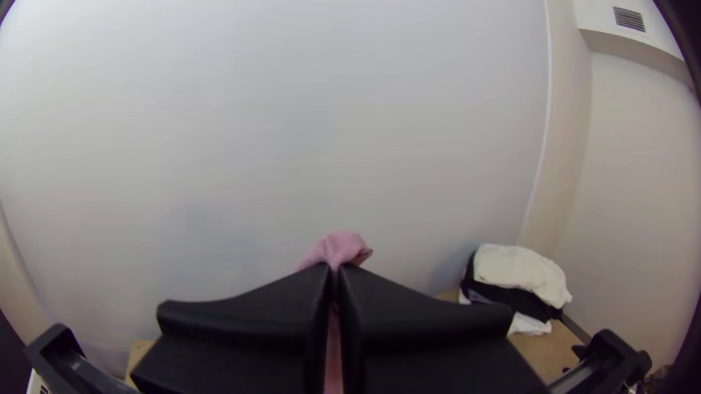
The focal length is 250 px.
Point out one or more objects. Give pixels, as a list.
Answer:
- shirt (340, 246)

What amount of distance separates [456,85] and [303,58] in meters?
0.39

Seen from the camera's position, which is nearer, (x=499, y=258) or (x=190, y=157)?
(x=190, y=157)

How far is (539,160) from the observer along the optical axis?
79.0 centimetres

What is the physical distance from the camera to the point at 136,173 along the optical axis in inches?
14.74

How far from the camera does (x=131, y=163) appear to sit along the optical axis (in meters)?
0.36

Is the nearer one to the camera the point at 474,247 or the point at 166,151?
the point at 166,151

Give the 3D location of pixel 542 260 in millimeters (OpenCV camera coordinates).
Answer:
(603, 168, 522)

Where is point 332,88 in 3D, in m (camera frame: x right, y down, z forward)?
(-0.001, -0.215, 0.445)

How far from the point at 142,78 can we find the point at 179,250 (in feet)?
1.19

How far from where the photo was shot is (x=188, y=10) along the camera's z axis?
0.29 m

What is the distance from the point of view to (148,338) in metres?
0.51

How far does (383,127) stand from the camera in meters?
0.51

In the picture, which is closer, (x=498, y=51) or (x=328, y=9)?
(x=328, y=9)

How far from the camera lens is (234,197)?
1.547 feet

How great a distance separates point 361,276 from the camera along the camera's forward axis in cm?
7.6

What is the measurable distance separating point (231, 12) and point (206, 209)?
38.0 cm

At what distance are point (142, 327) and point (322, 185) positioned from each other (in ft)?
2.14
